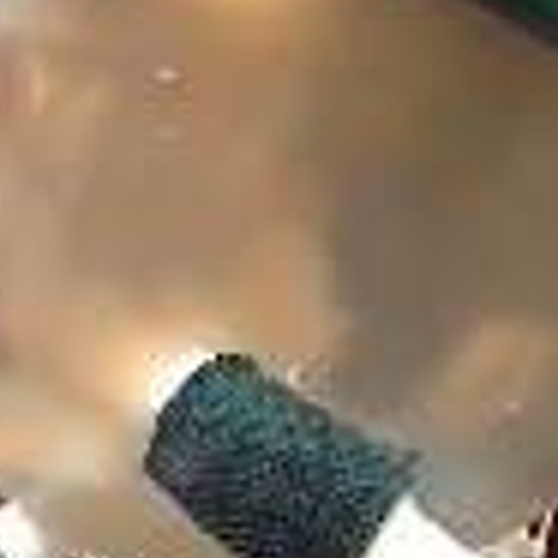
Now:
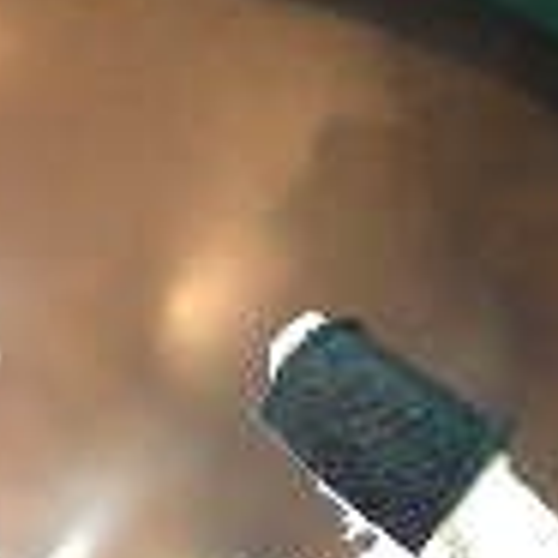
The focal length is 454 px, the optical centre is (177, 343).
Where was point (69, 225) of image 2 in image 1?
[277, 48]
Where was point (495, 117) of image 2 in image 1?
[485, 23]
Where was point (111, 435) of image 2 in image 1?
[243, 197]
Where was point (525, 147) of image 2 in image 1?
[498, 35]
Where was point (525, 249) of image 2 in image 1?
[501, 75]
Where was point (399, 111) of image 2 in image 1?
[448, 17]
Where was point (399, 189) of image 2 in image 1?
[446, 46]
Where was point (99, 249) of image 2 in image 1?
[291, 62]
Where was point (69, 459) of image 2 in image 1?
[190, 231]
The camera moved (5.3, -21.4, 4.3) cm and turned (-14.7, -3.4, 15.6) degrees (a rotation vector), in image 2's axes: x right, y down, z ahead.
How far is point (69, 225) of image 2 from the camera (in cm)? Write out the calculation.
In image 1: (277, 48)
Lens distortion: too large to triangulate
Estimated depth ≈ 15.0 cm
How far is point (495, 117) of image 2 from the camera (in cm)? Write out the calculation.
In image 1: (485, 23)
Lens distortion: too large to triangulate
Estimated depth ≈ 8.2 cm
